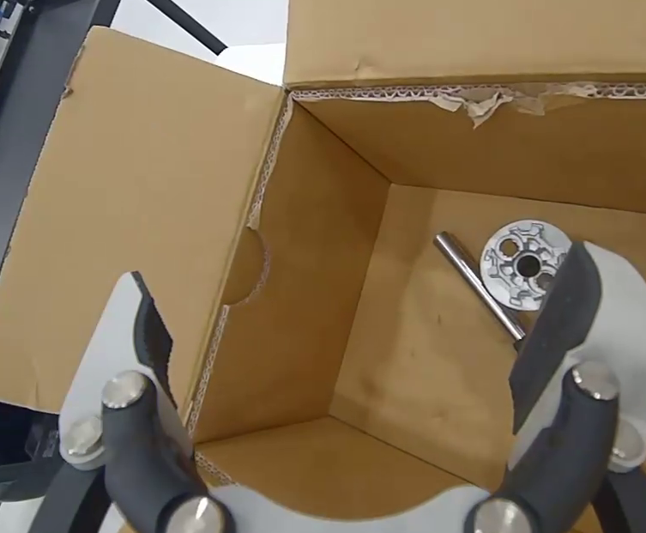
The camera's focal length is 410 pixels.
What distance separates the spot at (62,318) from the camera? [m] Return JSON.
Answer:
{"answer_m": 0.253}
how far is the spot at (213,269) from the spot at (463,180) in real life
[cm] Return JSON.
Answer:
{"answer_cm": 19.5}
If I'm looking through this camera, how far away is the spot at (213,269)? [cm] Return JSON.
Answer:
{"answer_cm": 26.3}
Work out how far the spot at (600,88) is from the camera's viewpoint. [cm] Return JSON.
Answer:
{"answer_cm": 15.3}
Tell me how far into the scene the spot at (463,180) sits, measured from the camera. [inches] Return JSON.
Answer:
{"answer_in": 12.3}
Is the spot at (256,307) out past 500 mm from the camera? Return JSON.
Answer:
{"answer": false}
